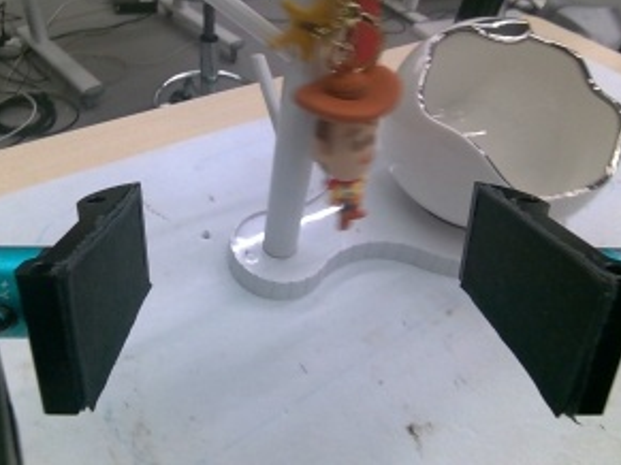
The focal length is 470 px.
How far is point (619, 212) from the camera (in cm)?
34.3
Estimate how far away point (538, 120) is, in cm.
30.4
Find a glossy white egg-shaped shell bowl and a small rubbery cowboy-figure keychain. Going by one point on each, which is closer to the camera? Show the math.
Glossy white egg-shaped shell bowl: pixel (504, 118), depth ≈ 31.6 cm
Small rubbery cowboy-figure keychain: pixel (351, 97), depth ≈ 18.1 cm
Comparison: 18.1 < 31.6
Answer: small rubbery cowboy-figure keychain
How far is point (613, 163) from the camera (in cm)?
25.8
